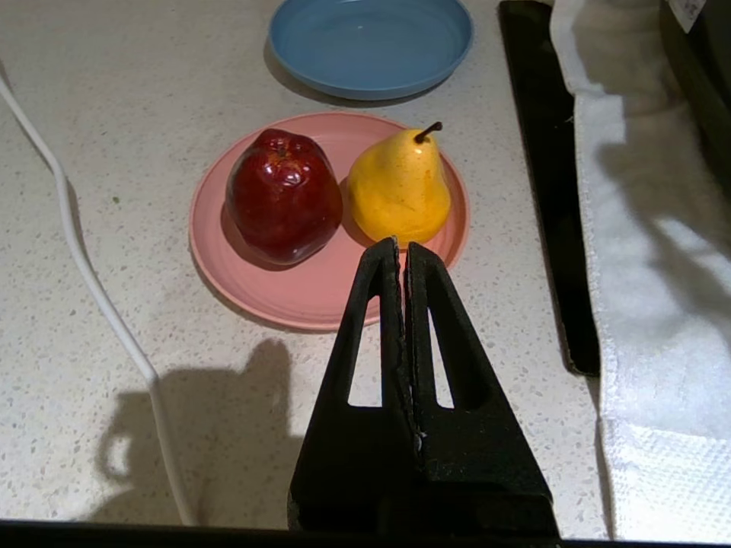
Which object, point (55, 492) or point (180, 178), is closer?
point (55, 492)

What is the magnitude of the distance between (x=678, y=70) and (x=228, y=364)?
1.226 ft

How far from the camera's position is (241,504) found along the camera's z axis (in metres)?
0.245

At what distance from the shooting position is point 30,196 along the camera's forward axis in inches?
13.74

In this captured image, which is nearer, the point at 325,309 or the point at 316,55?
the point at 325,309

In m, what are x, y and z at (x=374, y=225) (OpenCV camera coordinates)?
(0.005, -0.031, 0.320)

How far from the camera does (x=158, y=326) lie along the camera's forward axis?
0.978 ft

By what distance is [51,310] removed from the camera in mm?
302

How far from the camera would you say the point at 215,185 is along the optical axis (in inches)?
13.33

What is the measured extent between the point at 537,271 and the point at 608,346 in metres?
0.065

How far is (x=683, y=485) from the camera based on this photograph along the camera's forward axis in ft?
0.822

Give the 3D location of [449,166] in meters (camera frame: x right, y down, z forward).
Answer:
(0.059, -0.076, 0.355)

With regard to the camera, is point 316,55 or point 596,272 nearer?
point 596,272

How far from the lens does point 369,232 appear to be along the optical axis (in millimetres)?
326

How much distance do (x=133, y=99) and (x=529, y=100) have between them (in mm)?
327

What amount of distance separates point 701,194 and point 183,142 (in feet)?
1.248

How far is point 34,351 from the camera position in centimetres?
28.6

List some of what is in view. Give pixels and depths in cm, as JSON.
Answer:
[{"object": "pink plate", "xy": [315, 297], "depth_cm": 31.2}, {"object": "red apple", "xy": [281, 193], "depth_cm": 28.2}, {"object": "yellow pear", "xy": [399, 186], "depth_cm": 30.5}]
